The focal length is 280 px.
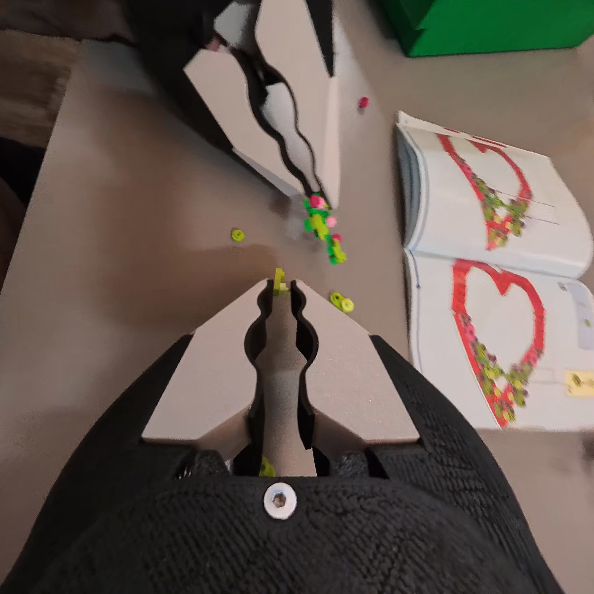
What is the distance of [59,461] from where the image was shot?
12.4cm

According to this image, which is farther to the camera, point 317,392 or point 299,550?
point 317,392

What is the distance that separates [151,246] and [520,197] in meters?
0.280

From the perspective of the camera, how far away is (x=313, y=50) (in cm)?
13.1

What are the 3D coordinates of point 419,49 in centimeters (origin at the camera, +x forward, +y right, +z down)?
(26.7, 10.9, -22.2)

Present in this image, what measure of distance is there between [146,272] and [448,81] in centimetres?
32.5

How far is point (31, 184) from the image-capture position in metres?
0.254

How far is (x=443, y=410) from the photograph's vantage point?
71 mm

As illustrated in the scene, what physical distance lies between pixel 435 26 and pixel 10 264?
0.353 metres

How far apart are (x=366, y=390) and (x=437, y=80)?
1.065ft

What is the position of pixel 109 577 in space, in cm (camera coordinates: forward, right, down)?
(3.9, -2.8, 4.2)

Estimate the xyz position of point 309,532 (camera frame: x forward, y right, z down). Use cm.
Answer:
(4.5, 0.2, 3.9)

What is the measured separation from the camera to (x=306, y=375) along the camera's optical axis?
0.080 m

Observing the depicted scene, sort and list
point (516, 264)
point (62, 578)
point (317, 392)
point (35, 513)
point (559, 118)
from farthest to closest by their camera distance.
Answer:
point (559, 118) → point (516, 264) → point (35, 513) → point (317, 392) → point (62, 578)

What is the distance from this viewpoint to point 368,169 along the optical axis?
22.6 cm

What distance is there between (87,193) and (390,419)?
0.195 m

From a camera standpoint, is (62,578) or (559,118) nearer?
(62,578)

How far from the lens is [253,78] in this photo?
5.83 inches

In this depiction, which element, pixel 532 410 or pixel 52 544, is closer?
pixel 52 544

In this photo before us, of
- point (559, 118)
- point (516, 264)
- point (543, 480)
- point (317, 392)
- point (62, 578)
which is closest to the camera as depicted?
point (62, 578)

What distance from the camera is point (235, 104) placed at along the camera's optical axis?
0.480ft

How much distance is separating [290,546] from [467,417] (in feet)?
0.624

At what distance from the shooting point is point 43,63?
98.1 cm
